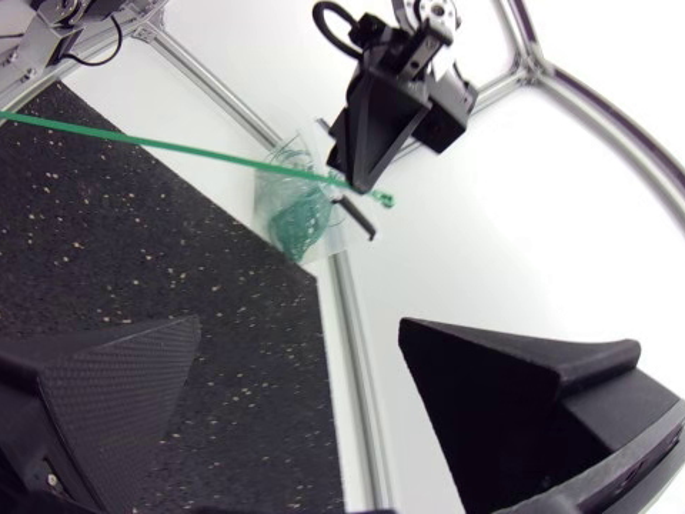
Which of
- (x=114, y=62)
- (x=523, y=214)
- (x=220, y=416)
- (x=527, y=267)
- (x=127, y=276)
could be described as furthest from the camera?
(x=523, y=214)

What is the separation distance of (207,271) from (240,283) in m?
0.06

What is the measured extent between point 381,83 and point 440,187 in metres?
0.63

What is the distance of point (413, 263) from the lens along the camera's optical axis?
0.71 metres

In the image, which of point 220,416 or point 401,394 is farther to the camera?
point 401,394

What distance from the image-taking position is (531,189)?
61.9 cm

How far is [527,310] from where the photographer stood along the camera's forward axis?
51.7 centimetres

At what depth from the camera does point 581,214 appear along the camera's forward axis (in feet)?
1.71

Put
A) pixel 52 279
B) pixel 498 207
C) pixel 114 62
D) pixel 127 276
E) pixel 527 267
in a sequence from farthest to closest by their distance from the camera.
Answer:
1. pixel 498 207
2. pixel 527 267
3. pixel 114 62
4. pixel 127 276
5. pixel 52 279

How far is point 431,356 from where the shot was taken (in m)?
0.09

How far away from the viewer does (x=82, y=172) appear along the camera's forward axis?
27.0 cm

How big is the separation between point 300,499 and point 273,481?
2.15 inches

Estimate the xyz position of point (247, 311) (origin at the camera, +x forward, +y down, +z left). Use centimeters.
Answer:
(43.3, 7.7, 13.0)

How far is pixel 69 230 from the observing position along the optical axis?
235mm

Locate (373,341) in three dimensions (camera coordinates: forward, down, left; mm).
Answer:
(674, 180, -67)

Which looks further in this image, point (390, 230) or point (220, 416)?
point (390, 230)

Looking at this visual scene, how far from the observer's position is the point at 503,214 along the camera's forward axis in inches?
25.05

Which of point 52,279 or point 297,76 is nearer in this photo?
point 52,279

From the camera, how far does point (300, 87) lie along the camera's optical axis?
728 mm

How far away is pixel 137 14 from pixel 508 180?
89.7cm

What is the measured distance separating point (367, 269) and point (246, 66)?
0.57 metres

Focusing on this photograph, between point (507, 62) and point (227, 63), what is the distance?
764mm

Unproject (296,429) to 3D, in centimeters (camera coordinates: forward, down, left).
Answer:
(39.5, 23.5, 5.7)
